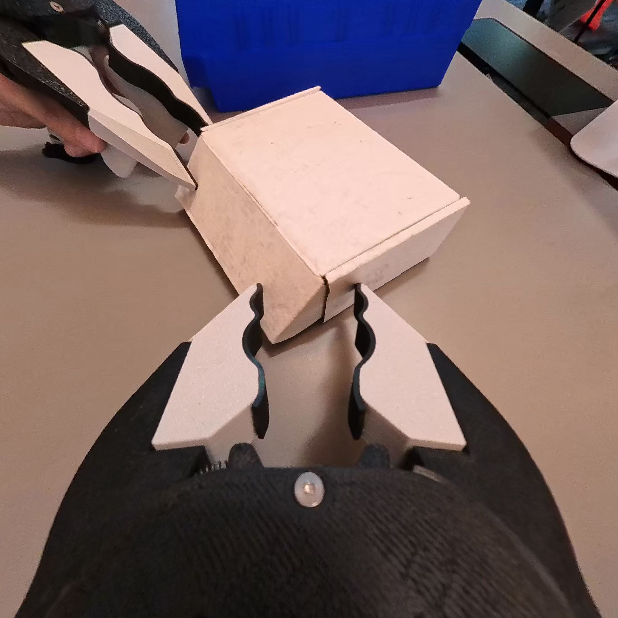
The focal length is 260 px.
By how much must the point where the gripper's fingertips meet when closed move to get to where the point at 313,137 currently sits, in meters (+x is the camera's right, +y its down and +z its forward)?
(0.003, -0.104, 0.026)

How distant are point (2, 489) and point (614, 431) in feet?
1.094

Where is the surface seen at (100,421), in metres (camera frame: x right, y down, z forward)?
(-0.119, 0.064, 0.147)

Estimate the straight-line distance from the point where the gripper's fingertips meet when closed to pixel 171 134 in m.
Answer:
0.187

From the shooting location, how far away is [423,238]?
0.510 ft

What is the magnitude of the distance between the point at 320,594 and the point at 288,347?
0.435 feet

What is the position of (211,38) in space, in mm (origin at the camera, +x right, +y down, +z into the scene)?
(-85, -234, 225)

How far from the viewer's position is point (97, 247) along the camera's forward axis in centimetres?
20.1

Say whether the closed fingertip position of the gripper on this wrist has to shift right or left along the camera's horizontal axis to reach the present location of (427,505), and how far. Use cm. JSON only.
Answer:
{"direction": "right", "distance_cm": 2.2}

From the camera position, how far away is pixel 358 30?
0.244m

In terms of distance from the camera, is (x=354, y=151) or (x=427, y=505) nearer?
(x=427, y=505)

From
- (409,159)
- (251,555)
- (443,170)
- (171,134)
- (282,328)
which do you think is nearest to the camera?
(251,555)

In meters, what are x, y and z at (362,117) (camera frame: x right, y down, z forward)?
(0.059, -0.210, 0.285)

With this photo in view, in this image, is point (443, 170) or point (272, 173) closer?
point (272, 173)

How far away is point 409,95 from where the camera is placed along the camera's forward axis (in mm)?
306

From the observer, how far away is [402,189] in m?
0.158

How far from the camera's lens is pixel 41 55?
0.145m

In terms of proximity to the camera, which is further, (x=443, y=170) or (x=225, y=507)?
(x=443, y=170)

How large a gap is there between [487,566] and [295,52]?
0.356m

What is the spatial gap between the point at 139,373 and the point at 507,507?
0.590 ft

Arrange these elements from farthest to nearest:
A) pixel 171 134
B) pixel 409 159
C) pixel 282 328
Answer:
pixel 171 134
pixel 409 159
pixel 282 328

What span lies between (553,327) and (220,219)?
0.239 metres

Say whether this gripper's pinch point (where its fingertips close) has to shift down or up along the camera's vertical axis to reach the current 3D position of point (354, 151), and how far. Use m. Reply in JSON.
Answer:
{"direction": "up", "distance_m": 0.091}

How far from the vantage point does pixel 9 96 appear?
0.168 m

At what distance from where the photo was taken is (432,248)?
0.606ft

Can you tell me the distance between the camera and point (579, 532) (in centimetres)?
12.9

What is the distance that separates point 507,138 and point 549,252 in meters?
0.149
